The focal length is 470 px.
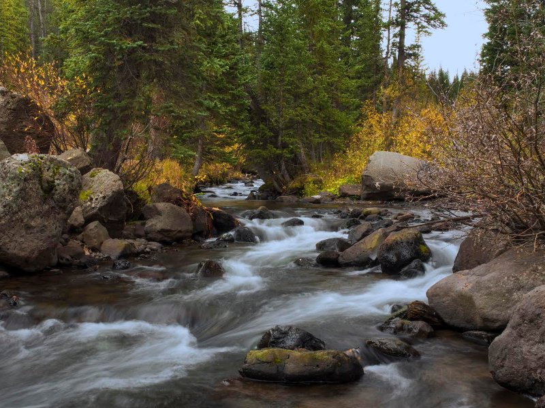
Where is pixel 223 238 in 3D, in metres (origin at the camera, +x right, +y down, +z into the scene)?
(-1.38, 0.97, 13.12)

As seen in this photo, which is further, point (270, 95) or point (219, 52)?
point (270, 95)

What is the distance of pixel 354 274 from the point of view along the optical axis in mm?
9812

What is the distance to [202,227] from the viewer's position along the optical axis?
1340 centimetres

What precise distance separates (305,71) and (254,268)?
13541 millimetres

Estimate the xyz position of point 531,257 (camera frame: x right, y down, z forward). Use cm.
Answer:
(346, 72, 629)

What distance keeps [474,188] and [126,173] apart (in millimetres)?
10010

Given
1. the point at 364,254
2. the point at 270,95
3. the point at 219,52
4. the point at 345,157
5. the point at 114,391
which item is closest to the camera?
the point at 114,391

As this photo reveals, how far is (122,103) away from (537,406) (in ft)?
37.8

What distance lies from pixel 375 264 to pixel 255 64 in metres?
16.0

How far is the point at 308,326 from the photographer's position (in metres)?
7.11

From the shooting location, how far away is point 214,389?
5285 mm

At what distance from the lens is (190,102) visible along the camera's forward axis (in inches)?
567

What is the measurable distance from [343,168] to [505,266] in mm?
18722

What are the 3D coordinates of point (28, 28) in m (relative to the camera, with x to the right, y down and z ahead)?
(-28.15, -20.26, 54.28)

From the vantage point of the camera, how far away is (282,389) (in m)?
5.05

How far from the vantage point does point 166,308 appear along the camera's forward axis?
8.03 m

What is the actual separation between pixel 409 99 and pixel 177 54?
16237mm

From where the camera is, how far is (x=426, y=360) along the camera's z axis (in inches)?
230

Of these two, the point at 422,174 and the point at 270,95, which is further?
the point at 270,95

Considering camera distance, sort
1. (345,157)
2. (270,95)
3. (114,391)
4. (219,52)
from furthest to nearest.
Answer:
(345,157)
(270,95)
(219,52)
(114,391)

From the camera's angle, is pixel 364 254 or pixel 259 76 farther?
pixel 259 76

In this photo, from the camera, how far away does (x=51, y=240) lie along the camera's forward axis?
9.30 metres
